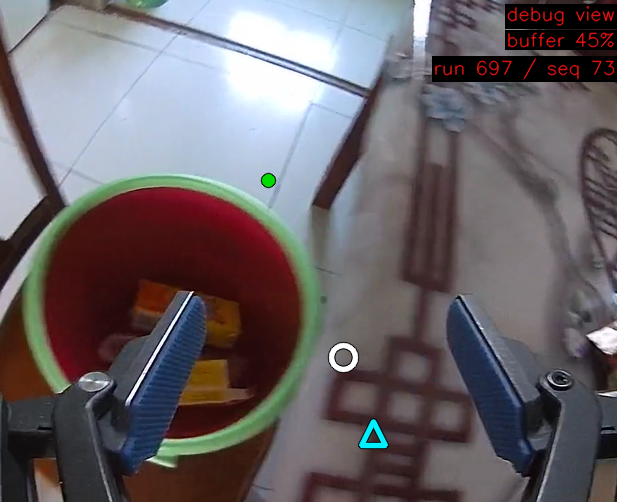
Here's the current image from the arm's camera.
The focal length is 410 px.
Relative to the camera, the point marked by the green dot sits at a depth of 121 centimeters.
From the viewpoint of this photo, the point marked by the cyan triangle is 24 centimeters away.
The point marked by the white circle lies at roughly 27 centimeters from the camera.
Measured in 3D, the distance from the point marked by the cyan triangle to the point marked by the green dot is 103 centimeters.
